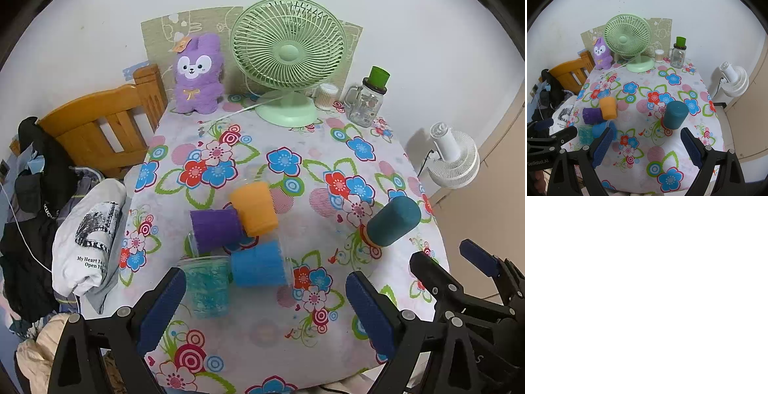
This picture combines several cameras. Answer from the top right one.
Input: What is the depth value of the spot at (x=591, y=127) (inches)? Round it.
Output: 11 inches.
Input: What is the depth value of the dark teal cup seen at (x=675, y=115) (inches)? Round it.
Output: 9 inches.
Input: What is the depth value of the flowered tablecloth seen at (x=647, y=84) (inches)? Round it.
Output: 17 inches.
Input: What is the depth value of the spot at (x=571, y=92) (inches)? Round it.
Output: 30 inches.
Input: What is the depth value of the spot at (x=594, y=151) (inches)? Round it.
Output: 3 inches.
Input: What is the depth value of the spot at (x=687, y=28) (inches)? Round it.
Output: 15 inches.
